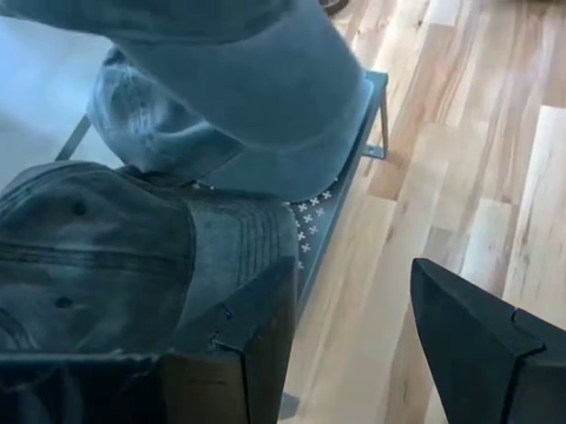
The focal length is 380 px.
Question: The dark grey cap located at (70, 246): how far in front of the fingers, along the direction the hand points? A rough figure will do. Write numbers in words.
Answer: Thirteen centimetres.

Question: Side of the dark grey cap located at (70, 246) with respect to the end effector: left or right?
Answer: Left.

